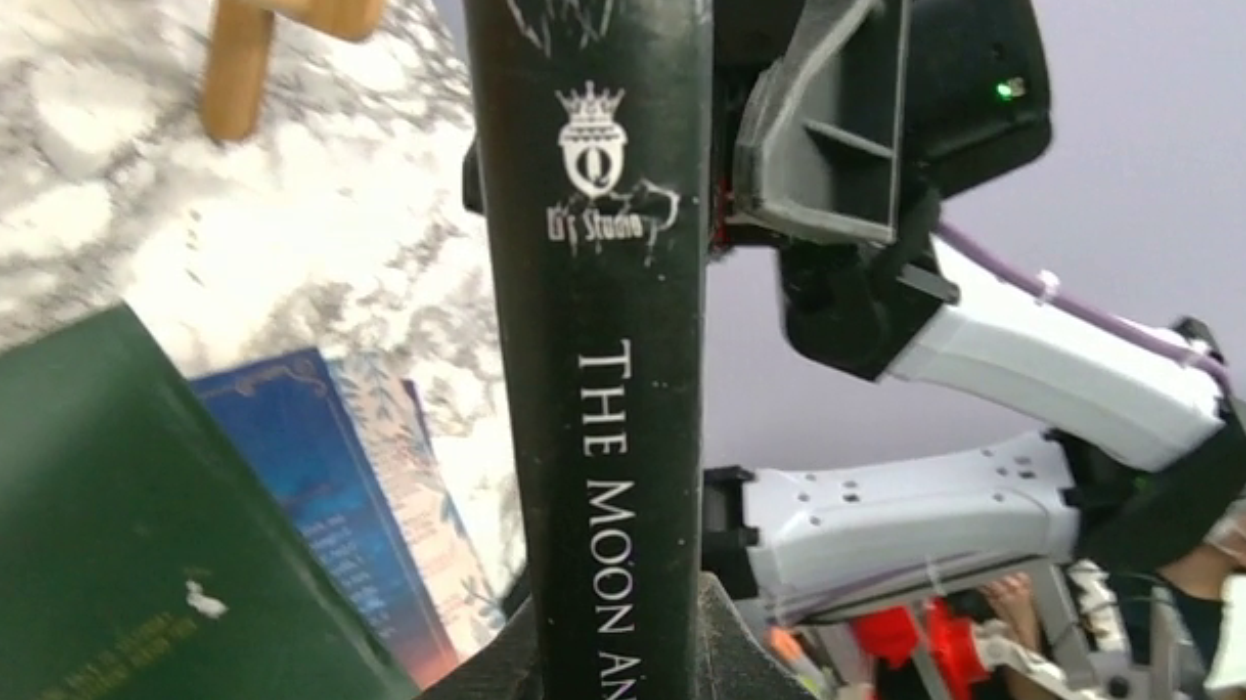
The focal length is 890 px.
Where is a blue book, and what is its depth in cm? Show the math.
Pixel: (275, 404)
Edges: (251, 365), (438, 619)
Size in pixels = √((438 - 251)² + (619 - 365)²) = 315 px
Real size ≈ 13.0 cm
Distance from the camera = focal length × real size / size in pixels = 890 × 13.0 / 315 = 36.7 cm
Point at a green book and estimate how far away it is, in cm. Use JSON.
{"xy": [70, 588], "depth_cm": 27.2}
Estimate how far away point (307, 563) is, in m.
0.324
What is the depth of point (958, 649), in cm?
147.9
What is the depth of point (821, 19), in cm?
21.7
